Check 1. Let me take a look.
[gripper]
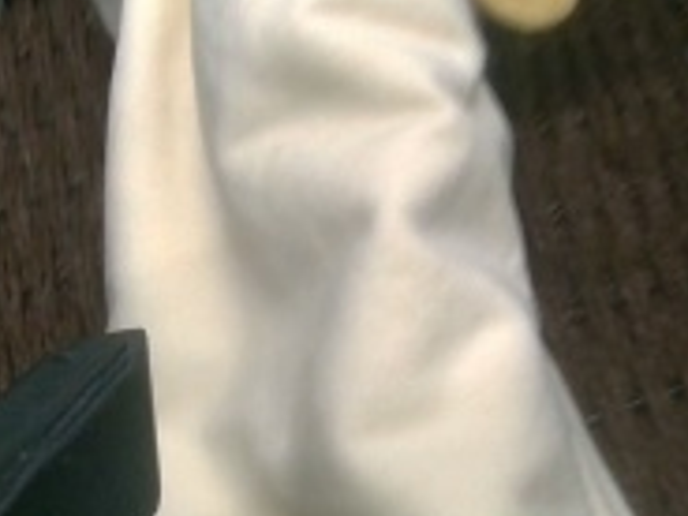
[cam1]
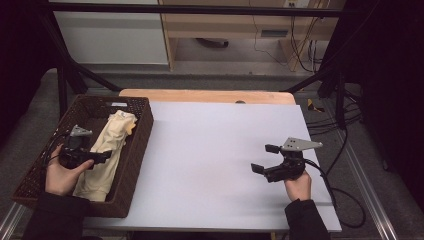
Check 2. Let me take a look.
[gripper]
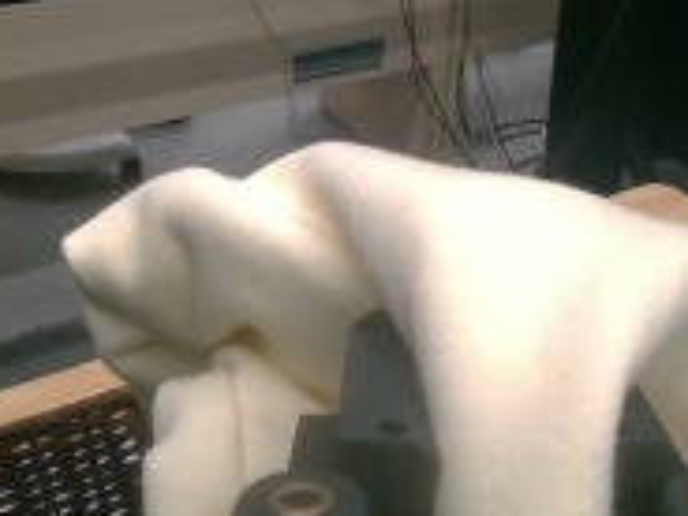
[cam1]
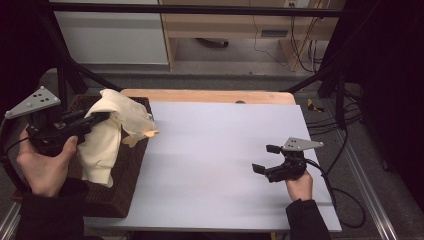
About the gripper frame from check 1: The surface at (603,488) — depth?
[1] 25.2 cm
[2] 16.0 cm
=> 2
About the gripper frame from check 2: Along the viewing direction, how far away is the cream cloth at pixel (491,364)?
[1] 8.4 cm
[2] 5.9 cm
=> 1
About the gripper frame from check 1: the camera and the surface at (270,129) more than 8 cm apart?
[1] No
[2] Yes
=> 2
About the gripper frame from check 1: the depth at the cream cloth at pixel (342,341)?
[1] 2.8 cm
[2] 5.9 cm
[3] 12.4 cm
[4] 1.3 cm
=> 3
